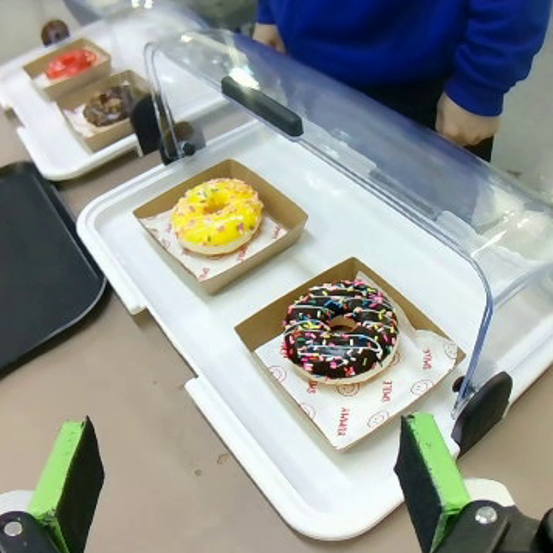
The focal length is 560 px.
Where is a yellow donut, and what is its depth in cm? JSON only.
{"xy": [219, 214], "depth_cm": 55.5}
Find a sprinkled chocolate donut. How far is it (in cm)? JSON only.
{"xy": [340, 327], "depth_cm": 44.1}
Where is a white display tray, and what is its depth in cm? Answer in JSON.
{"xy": [330, 493], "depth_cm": 38.4}
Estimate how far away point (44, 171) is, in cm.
67.2
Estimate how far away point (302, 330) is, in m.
0.441
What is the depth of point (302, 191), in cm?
61.9
